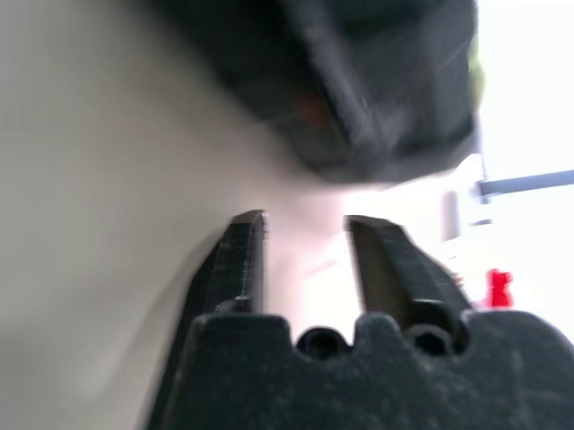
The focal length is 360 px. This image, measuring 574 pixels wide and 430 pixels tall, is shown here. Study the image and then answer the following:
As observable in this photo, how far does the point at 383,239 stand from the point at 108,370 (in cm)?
7.0

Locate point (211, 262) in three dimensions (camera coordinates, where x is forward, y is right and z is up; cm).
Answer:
(8.1, -1.6, -1.1)

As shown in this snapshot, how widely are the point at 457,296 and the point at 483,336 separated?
0.048ft

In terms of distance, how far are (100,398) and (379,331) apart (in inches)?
2.48

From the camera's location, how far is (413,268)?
75 mm

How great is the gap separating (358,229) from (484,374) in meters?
0.056

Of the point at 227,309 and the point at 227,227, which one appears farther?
the point at 227,227

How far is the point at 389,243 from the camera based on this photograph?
0.082 m

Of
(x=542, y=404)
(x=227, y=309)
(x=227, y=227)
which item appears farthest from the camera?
(x=227, y=227)

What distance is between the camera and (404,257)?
0.255 feet

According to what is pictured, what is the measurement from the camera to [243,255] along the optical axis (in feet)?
0.255

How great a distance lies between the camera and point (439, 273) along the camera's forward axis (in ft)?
0.244

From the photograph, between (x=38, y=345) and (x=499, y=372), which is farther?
(x=38, y=345)

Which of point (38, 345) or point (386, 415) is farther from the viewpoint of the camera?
point (38, 345)

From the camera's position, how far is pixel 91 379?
0.251ft

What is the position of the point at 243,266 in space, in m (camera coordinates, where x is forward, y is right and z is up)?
(0.074, -0.008, -0.011)

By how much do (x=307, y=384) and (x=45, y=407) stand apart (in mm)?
56

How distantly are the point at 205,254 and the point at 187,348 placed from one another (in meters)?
0.036

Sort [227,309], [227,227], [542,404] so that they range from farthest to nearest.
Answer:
[227,227]
[227,309]
[542,404]

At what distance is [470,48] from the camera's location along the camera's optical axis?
7.7 cm

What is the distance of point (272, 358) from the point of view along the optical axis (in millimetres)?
54

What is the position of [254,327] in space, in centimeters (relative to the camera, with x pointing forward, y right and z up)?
(5.9, -0.5, -1.9)

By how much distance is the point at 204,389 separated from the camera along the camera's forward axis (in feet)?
0.163
